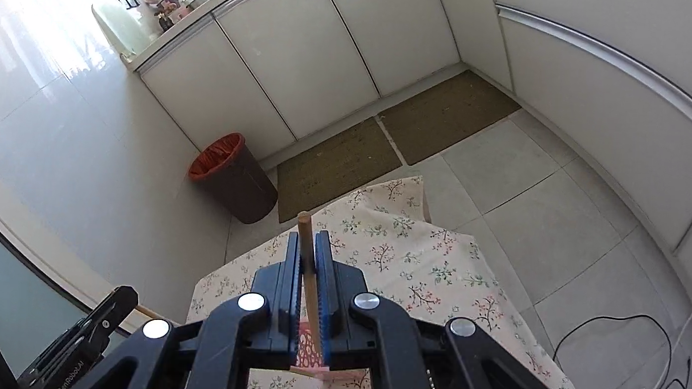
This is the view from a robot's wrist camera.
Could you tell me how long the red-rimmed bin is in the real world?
0.374 meters
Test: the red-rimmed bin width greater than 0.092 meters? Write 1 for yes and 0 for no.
1
